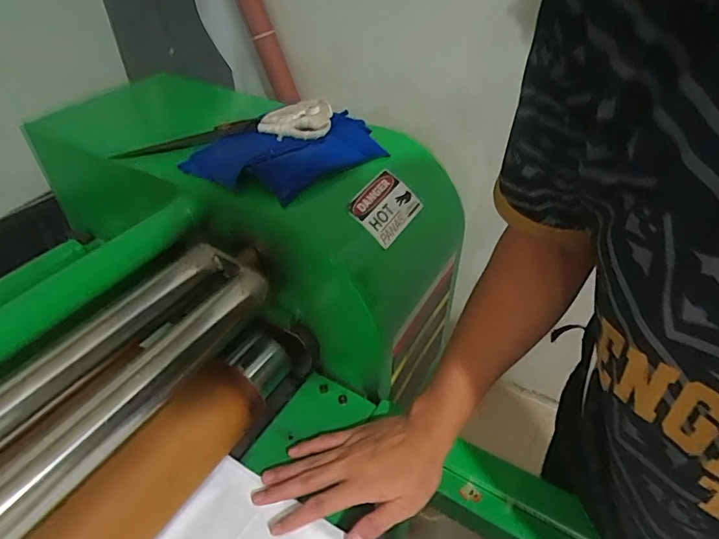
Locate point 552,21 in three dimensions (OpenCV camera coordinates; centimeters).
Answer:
(10.4, -13.4, 25.1)

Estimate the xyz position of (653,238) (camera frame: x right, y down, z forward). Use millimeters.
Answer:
(139, -15, 220)

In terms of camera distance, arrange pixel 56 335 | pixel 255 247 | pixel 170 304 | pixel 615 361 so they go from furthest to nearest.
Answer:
pixel 255 247
pixel 170 304
pixel 56 335
pixel 615 361

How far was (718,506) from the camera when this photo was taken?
24.4cm

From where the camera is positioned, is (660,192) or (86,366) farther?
(86,366)

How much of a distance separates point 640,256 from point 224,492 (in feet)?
1.556

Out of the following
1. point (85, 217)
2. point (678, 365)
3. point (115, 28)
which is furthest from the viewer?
point (115, 28)

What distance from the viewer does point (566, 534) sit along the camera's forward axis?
1.623ft

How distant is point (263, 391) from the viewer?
0.568 meters

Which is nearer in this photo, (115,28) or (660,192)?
(660,192)

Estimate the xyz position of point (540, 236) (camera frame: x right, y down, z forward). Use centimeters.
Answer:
(16.9, -3.0, 43.4)

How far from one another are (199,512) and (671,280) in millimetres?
493

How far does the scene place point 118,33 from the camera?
3.898 feet

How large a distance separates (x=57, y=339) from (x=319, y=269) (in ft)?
0.966

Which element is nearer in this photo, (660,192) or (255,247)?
(660,192)

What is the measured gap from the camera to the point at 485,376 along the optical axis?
1.580 ft

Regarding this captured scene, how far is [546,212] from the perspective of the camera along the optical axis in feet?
1.253

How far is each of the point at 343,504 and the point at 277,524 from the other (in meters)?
0.071

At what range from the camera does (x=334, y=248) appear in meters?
0.605

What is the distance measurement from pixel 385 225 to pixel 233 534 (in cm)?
37.6

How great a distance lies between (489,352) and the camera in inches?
18.68

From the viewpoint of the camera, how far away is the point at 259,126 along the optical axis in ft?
2.077

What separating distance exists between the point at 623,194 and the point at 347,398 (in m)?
0.454
